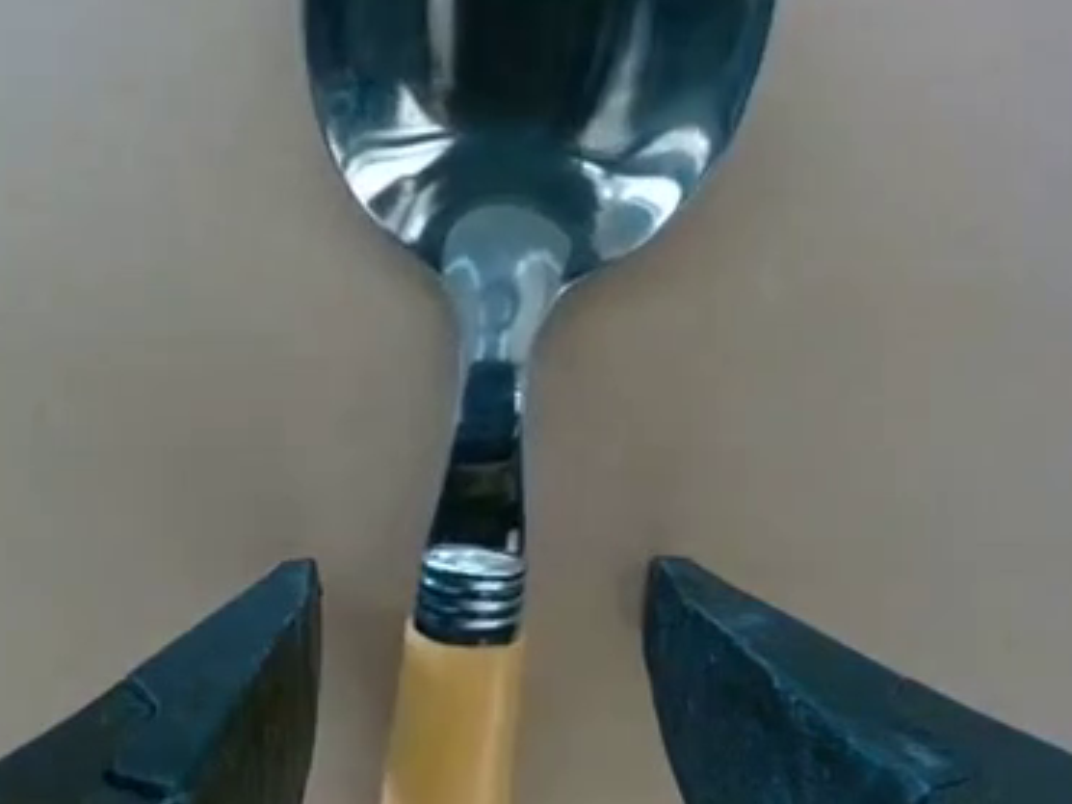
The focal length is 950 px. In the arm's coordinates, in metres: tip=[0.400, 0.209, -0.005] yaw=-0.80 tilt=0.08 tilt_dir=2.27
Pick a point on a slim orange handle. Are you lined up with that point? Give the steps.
Slim orange handle: at (463, 718)
Spot straight below the gripper: (506, 620)
Offset right in the image ~ -0.004 m
Offset up in the image ~ -0.009 m
Image right, in the arm's axes = (cos(yaw), sin(yaw)) = (cos(-0.80), sin(-0.80)) = (0.697, -0.717)
Image up, in the arm's axes = (-sin(yaw), cos(yaw)) = (0.717, 0.697)
Move = offset right * image right + offset up * image up = -0.004 * (0.697, -0.717) + (-0.009) * (0.717, 0.697) = (-0.009, -0.003) m
New position = tip + move = (0.400, 0.209) + (-0.009, -0.003) = (0.391, 0.206) m
Distance to move = sqrt((-0.009)**2 + (-0.003)**2) = 0.009 m
Lined up (within 0.02 m)? 0.009 < 0.02, so yes
